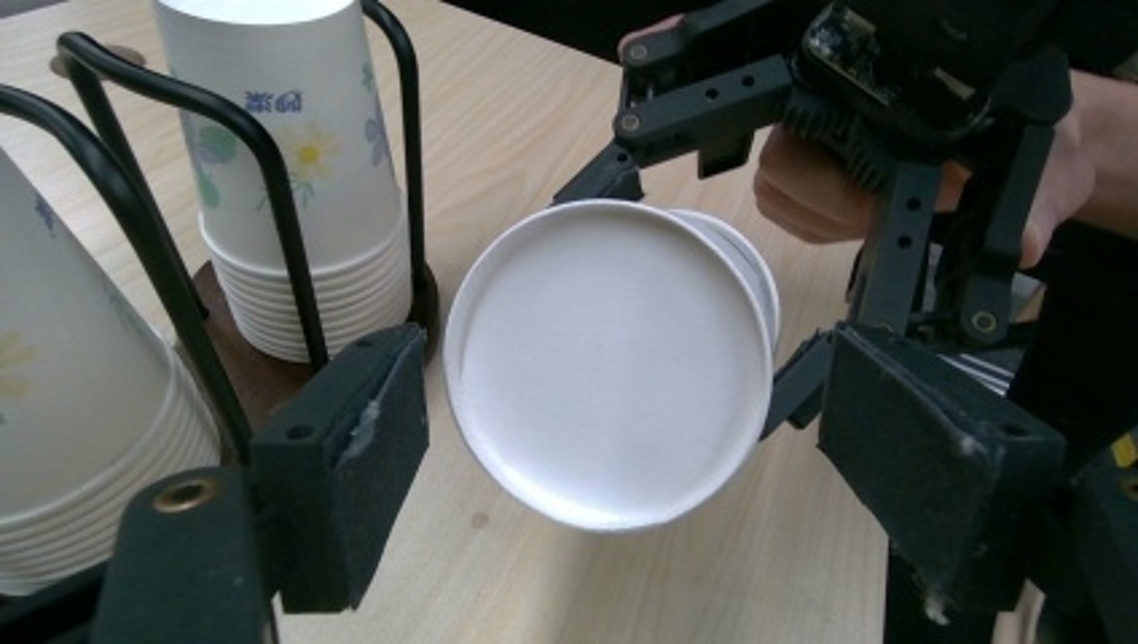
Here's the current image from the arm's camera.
Measure the width of the paper cup at (610, 342) from the image. (Unit: metres) Roughly is fine.
0.05
How far back from the lens is the paper cup at (610, 342)? (Unit: metres) Roughly is fine.
0.10
